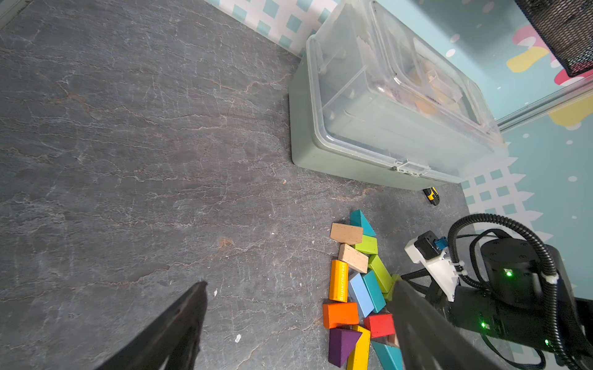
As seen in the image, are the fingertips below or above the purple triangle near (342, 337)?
above
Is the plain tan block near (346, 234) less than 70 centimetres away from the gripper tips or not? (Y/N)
Y
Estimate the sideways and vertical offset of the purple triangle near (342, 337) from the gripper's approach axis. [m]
0.06 metres to the right, 0.24 metres down
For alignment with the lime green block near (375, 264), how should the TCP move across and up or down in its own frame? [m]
0.15 metres to the right, 0.23 metres down
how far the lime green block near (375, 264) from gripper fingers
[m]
approximately 0.35 metres
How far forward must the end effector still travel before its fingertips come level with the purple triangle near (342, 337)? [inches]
approximately 4 inches
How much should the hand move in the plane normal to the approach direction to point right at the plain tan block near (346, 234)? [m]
0.09 metres to the right, 0.17 metres down
